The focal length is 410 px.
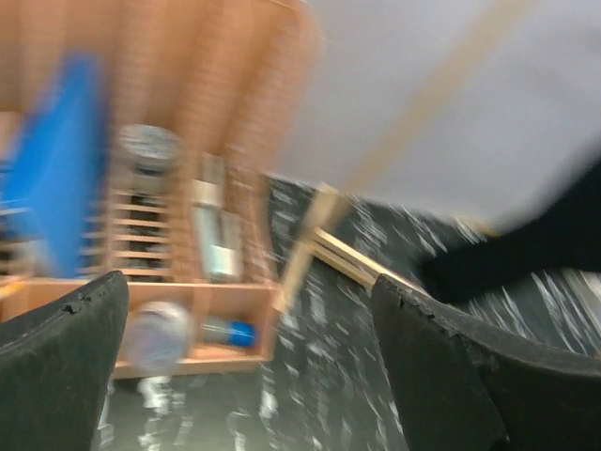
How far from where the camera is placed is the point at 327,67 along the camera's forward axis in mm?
553

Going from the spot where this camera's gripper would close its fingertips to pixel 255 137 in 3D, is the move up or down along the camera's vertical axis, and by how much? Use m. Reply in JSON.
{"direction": "up", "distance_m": 0.134}

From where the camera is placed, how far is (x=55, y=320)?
8.8 cm

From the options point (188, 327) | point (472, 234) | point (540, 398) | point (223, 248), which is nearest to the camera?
point (540, 398)

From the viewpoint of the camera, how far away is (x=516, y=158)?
2.513 feet

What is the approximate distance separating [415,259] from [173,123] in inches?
18.21

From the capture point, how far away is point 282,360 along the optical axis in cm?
49.1

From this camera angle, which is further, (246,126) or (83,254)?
(246,126)

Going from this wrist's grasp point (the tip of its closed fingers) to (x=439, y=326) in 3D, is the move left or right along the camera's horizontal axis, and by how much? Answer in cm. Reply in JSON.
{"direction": "right", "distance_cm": 5.1}

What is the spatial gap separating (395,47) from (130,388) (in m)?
0.52

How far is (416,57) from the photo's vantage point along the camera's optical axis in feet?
1.85

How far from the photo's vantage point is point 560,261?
38.1cm

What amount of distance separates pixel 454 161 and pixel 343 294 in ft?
1.08

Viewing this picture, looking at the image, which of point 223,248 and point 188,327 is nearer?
point 188,327

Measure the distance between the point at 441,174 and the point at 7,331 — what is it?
2.496 ft

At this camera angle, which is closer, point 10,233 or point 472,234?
point 10,233

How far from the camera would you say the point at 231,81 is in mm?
510

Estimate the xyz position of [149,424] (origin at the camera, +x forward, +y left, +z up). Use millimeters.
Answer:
(381, 148, -195)

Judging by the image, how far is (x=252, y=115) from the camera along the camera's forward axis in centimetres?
52.8

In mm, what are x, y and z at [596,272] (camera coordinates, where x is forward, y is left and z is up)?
(370, -249, -40)

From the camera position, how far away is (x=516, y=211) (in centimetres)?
90.5

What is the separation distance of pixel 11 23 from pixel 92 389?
43.3 cm

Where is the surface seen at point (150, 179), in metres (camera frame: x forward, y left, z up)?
(0.509, 0.195, 0.059)

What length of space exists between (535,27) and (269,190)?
1.384ft

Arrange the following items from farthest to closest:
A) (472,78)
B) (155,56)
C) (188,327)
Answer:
(472,78) > (155,56) > (188,327)

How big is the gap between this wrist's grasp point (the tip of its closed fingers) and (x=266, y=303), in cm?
30.6

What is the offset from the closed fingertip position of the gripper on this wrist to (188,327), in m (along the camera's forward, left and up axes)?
(0.228, 0.088, -0.078)
